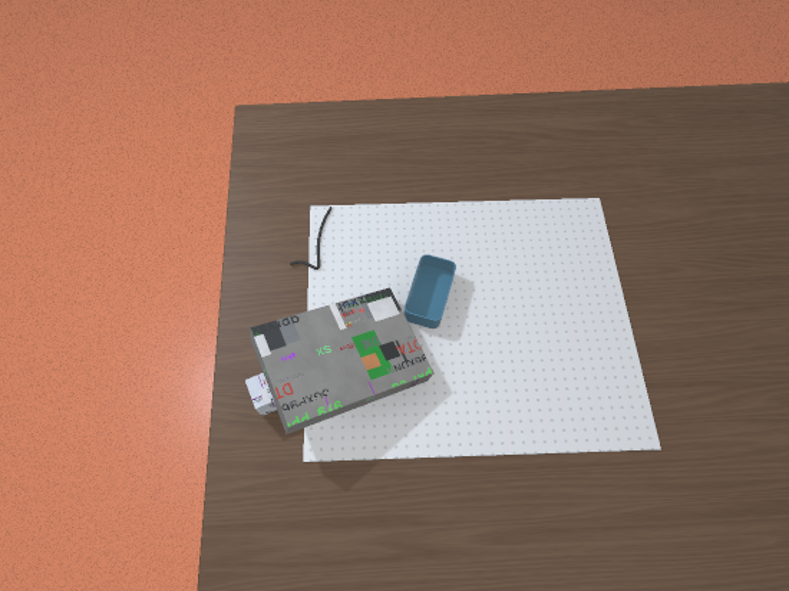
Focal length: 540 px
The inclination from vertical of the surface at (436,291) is 90°.
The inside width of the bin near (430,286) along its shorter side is 53 mm.
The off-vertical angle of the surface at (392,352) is 76°.
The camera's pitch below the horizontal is 65°.
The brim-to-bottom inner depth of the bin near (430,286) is 31 mm.
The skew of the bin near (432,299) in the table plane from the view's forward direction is 14°.
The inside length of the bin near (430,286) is 99 mm.
